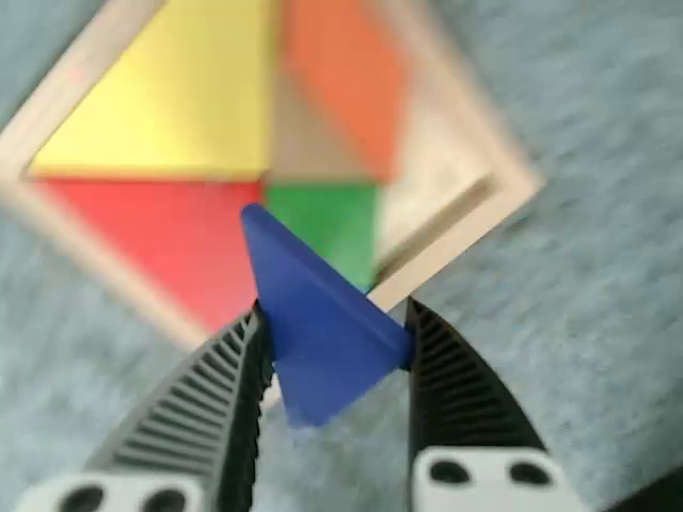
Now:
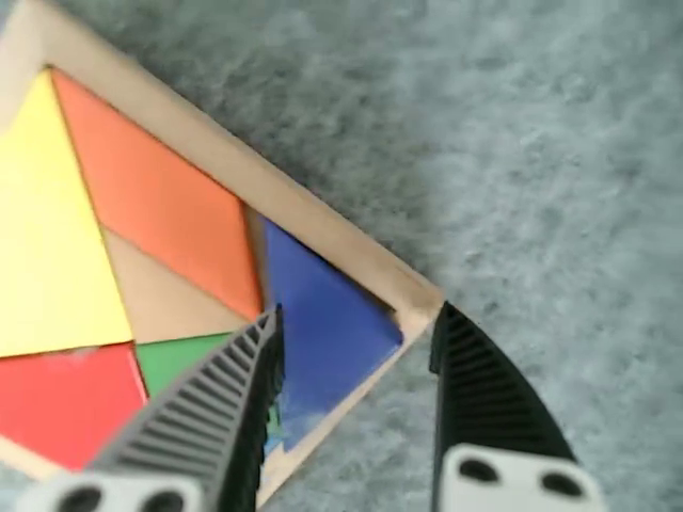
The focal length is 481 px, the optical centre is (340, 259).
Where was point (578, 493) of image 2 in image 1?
on the gripper
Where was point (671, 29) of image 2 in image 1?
out of view
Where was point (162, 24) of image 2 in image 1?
out of view
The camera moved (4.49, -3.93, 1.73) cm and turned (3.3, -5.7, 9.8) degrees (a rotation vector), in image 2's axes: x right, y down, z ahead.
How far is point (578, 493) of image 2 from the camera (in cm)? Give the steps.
Match in image 1: it moves with the camera, so can't triangulate
Estimated depth ≈ 7.2 cm
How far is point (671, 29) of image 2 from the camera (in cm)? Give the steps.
Match in image 1: out of view, so can't triangulate
Estimated depth ≈ 12.4 cm
